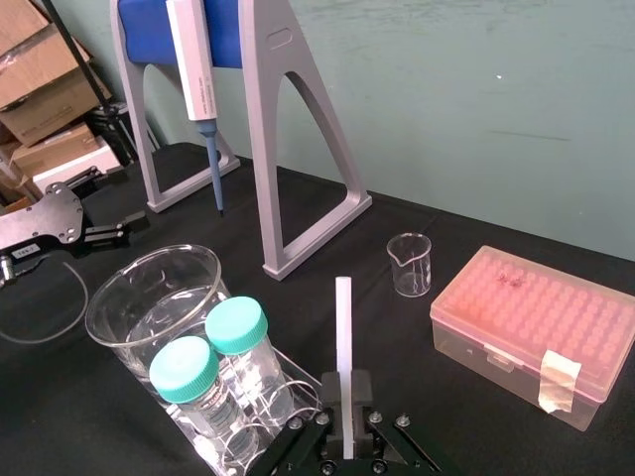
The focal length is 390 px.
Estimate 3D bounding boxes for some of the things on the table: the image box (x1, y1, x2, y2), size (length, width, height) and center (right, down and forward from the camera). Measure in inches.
- small glass beaker: [387, 233, 432, 298]; [1.5, 1.5, 1.9]; [3.4, 1.0, 14.3] in

